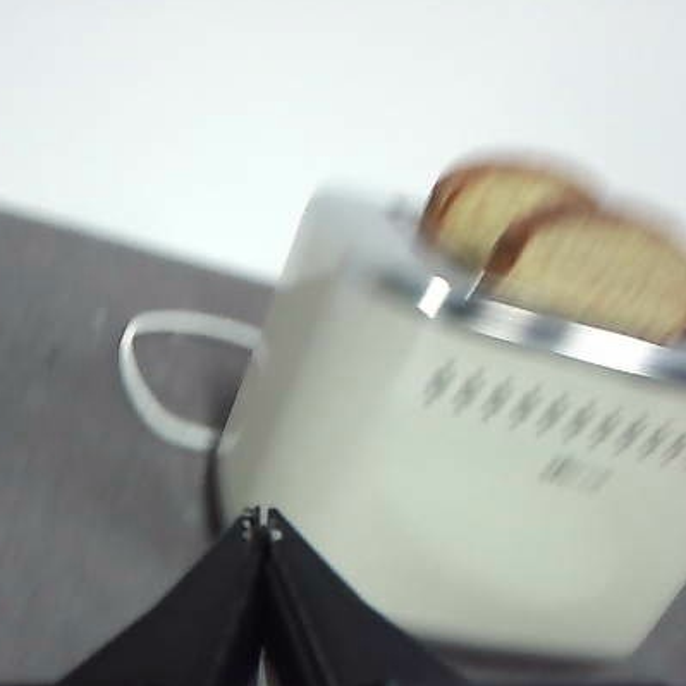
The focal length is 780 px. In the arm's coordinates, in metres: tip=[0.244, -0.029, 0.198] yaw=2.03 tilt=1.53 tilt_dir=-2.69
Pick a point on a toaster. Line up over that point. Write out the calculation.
Toaster: at (506, 499)
Spot straight below the gripper: below the picture
Gap right in the picture ≈ 0.136 m
Gap up in the picture ≈ 0.184 m
Picture right, in the arm's axes = (cos(yaw), sin(yaw)) = (cos(2.03), sin(2.03)) = (-0.443, 0.896)
Picture up, in the arm's axes = (-sin(yaw), cos(yaw)) = (-0.896, -0.443)
Move = gap right × picture right + gap up × picture up = 0.136 × (-0.443, 0.896) + 0.184 × (-0.896, -0.443) = (-0.225, 0.040) m
New position = tip + move = (0.244, -0.029) + (-0.225, 0.040) = (0.019, 0.011) m
Distance to move = √((-0.225)² + 0.040²) = 0.229 m
Lined up already (within 0.02 m)? 0.229 ≥ 0.02, so no
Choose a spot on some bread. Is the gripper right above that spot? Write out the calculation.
Bread: at (592, 274)
Spot straight below the gripper: below the picture
Gap right in the picture ≈ 0.135 m
Gap up in the picture ≈ 0.210 m
Picture right, in the arm's axes = (cos(yaw), sin(yaw)) = (cos(2.03), sin(2.03)) = (-0.443, 0.896)
Picture up, in the arm's axes = (-sin(yaw), cos(yaw)) = (-0.896, -0.443)
Move = gap right × picture right + gap up × picture up = 0.135 × (-0.443, 0.896) + 0.210 × (-0.896, -0.443) = (-0.248, 0.028) m
New position = tip + move = (0.244, -0.029) + (-0.248, 0.028) = (-0.004, -0.001) m
Distance to move = √((-0.248)² + 0.028²) = 0.250 m
Lined up (within 0.02 m)? 0.250 ≥ 0.02, so no
